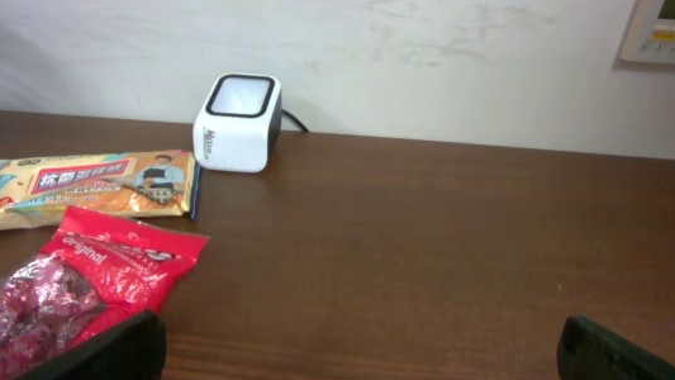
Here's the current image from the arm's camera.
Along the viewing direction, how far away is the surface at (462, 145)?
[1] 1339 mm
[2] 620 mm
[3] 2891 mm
2
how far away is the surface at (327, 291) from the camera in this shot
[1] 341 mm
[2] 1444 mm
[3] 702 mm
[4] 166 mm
1
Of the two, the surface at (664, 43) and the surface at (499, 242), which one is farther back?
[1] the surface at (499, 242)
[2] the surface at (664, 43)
2
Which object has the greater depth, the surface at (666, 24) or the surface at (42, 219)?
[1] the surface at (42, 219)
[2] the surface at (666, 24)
2
